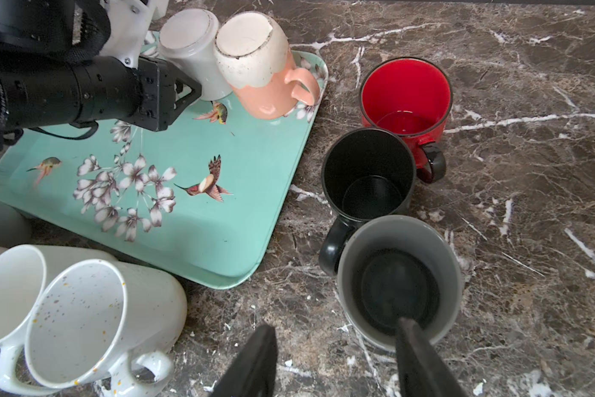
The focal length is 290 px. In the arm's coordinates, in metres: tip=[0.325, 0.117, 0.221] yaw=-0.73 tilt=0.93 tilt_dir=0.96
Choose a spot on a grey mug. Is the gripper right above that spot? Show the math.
Grey mug: pixel (399, 274)
Going straight down, the gripper lands at: (359, 329)
Gap right in the image ≈ 0.031 m
Gap up in the image ≈ 0.043 m
Image right, in the arm's axes = (cos(yaw), sin(yaw)) = (cos(-0.73), sin(-0.73)) = (0.745, -0.667)
Image up, in the arm's axes = (-sin(yaw), cos(yaw)) = (0.667, 0.745)
Move = gap right * image right + gap up * image up = 0.031 * (0.745, -0.667) + 0.043 * (0.667, 0.745) = (0.052, 0.011) m
Target = tip + move = (0.325, 0.117) + (0.052, 0.011) = (0.377, 0.128) m
Distance to move = sqrt(0.052^2 + 0.011^2) = 0.053 m
Lined up (within 0.02 m)? 0.053 >= 0.02, so no
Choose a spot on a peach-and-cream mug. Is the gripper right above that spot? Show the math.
Peach-and-cream mug: pixel (264, 70)
Going straight down, the gripper lands at: (359, 329)
Gap right in the image ≈ -0.098 m
Gap up in the image ≈ 0.242 m
Image right, in the arm's axes = (cos(yaw), sin(yaw)) = (cos(-0.73), sin(-0.73)) = (0.745, -0.667)
Image up, in the arm's axes = (-sin(yaw), cos(yaw)) = (0.667, 0.745)
Move = gap right * image right + gap up * image up = -0.098 * (0.745, -0.667) + 0.242 * (0.667, 0.745) = (0.088, 0.246) m
Target = tip + move = (0.325, 0.117) + (0.088, 0.246) = (0.413, 0.363) m
Distance to move = sqrt(0.088^2 + 0.246^2) = 0.261 m
Lined up (within 0.02 m)? 0.261 >= 0.02, so no
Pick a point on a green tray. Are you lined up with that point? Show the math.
Green tray: pixel (193, 230)
Going straight down, the gripper lands at: (359, 329)
Gap right in the image ≈ -0.206 m
Gap up in the image ≈ 0.098 m
Image right, in the arm's axes = (cos(yaw), sin(yaw)) = (cos(-0.73), sin(-0.73)) = (0.745, -0.667)
Image up, in the arm's axes = (-sin(yaw), cos(yaw)) = (0.667, 0.745)
Move = gap right * image right + gap up * image up = -0.206 * (0.745, -0.667) + 0.098 * (0.667, 0.745) = (-0.088, 0.210) m
Target = tip + move = (0.325, 0.117) + (-0.088, 0.210) = (0.237, 0.327) m
Distance to move = sqrt((-0.088)^2 + 0.210^2) = 0.228 m
Lined up (within 0.02 m)? 0.228 >= 0.02, so no
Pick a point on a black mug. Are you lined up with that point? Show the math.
Black mug: pixel (366, 181)
Going straight down, the gripper lands at: (359, 329)
Gap right in the image ≈ 0.005 m
Gap up in the image ≈ 0.139 m
Image right, in the arm's axes = (cos(yaw), sin(yaw)) = (cos(-0.73), sin(-0.73)) = (0.745, -0.667)
Image up, in the arm's axes = (-sin(yaw), cos(yaw)) = (0.667, 0.745)
Move = gap right * image right + gap up * image up = 0.005 * (0.745, -0.667) + 0.139 * (0.667, 0.745) = (0.096, 0.100) m
Target = tip + move = (0.325, 0.117) + (0.096, 0.100) = (0.421, 0.217) m
Distance to move = sqrt(0.096^2 + 0.100^2) = 0.139 m
Lined up (within 0.02 m)? 0.139 >= 0.02, so no
